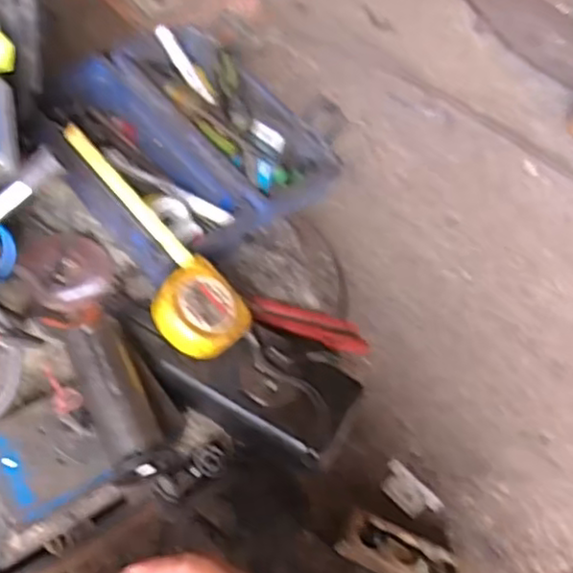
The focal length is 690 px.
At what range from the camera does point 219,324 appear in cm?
59.3

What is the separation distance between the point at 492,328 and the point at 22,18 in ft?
2.85

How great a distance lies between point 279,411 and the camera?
0.60m

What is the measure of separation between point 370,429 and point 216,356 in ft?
1.56

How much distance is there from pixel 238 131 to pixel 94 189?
16.0 centimetres

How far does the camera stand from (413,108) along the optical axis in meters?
1.41

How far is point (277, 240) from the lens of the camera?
762 mm

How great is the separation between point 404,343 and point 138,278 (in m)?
0.53

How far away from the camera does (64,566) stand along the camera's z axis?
0.78 metres

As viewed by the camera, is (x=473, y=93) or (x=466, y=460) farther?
(x=473, y=93)

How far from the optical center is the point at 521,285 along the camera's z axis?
4.002 ft

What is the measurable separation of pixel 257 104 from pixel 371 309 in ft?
1.48

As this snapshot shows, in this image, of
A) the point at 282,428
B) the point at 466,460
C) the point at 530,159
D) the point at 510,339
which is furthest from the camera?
the point at 530,159

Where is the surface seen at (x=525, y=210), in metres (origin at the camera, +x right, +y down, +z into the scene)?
(0.383, -0.117, 1.312)

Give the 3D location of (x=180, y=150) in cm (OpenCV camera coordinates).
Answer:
(-11.6, -14.1, 73.8)

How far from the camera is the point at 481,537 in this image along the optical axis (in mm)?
952

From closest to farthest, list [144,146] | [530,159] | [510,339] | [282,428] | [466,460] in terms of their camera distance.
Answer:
[282,428] → [144,146] → [466,460] → [510,339] → [530,159]

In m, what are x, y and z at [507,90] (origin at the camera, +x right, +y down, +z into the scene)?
(0.387, -0.353, 1.465)

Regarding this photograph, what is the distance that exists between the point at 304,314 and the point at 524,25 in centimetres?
114.2

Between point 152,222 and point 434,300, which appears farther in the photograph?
point 434,300

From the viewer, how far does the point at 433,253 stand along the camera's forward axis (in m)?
1.21

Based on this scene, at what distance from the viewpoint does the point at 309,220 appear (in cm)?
119.4

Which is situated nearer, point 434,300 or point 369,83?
point 434,300
